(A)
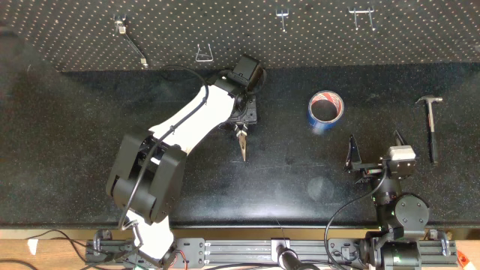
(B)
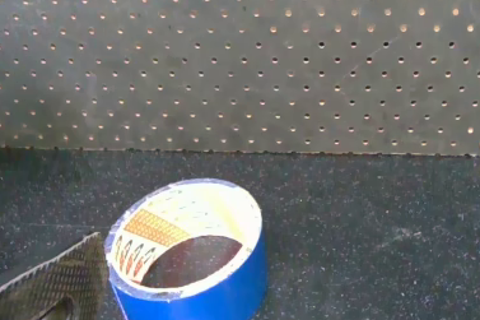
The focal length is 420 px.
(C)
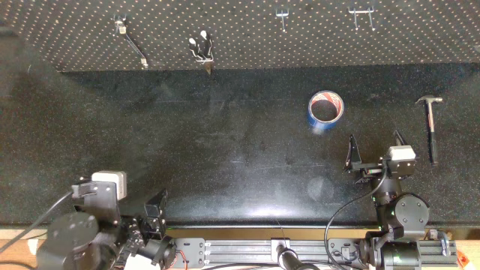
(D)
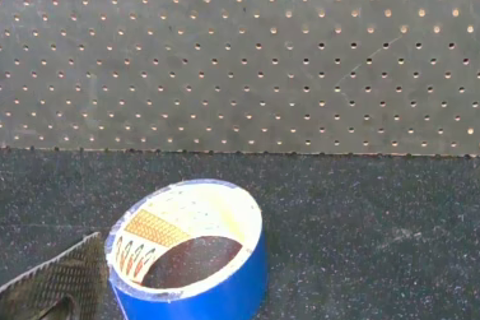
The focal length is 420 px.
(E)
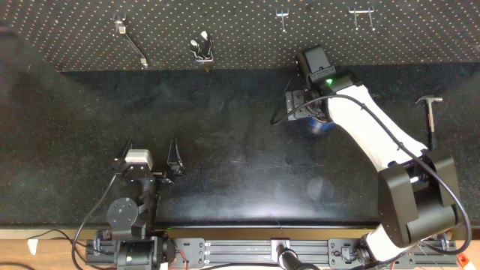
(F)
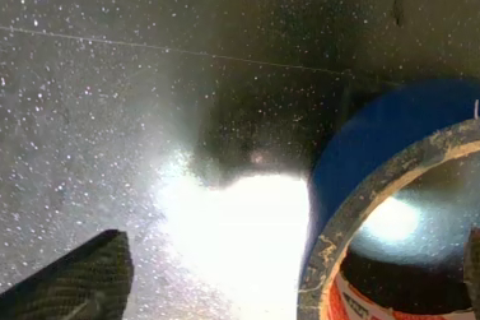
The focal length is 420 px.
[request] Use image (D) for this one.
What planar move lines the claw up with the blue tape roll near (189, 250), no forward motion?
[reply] Slide 0.080 metres left and 0.154 metres down.
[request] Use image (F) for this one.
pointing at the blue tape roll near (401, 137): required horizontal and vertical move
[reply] The move is 0.022 metres right and 0.025 metres up.
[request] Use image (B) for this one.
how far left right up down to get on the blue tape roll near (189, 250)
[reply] Move the gripper 0.080 metres left and 0.153 metres down.
